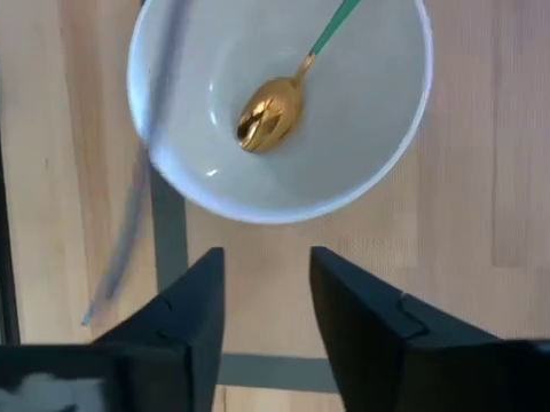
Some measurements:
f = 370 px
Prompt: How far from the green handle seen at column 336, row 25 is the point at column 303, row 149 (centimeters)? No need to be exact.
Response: Roughly 7cm.

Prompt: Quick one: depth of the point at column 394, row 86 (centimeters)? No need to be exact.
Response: Close to 19cm.

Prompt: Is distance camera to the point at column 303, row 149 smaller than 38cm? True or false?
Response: true

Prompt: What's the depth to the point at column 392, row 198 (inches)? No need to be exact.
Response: It's about 10in away.

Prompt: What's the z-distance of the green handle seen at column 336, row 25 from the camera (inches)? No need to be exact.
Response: 8in, roughly.

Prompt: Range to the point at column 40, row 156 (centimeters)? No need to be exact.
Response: Looks like 28cm.

